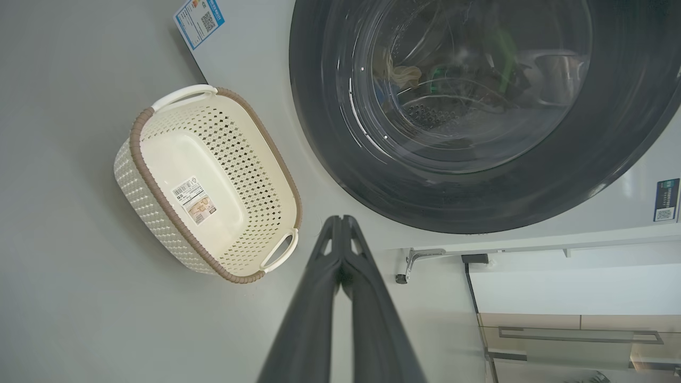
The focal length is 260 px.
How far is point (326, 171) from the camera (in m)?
0.529
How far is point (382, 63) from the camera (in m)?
0.430
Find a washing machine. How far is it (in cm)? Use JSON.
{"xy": [471, 121], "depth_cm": 41.9}
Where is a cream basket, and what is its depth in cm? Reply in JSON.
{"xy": [204, 180], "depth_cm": 52.0}
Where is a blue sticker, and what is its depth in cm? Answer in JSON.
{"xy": [199, 17], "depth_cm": 47.8}
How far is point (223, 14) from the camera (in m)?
0.457
